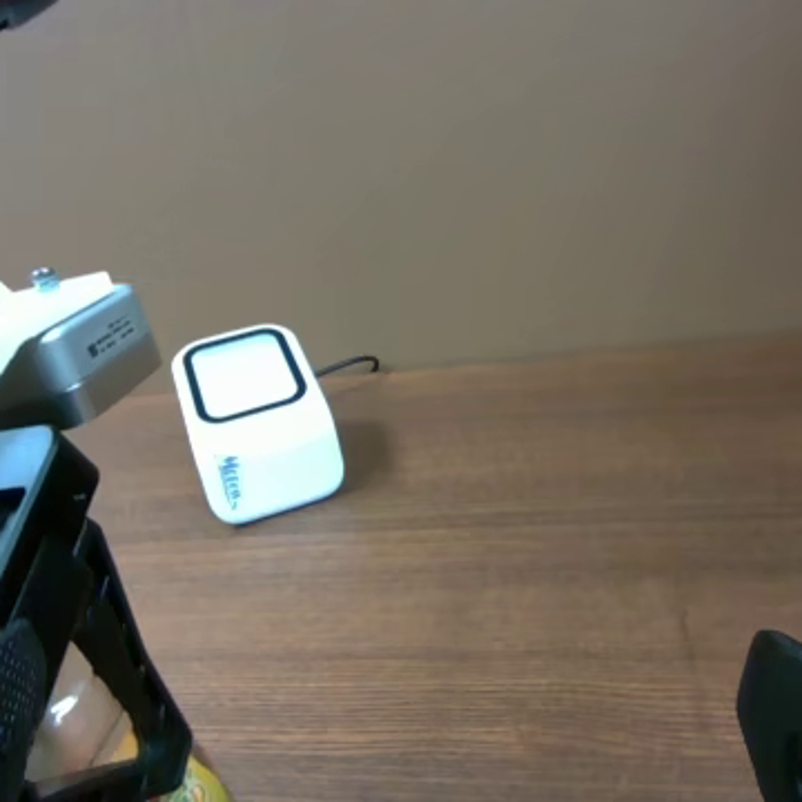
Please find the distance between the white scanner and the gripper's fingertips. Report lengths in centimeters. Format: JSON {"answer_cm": 36.7}
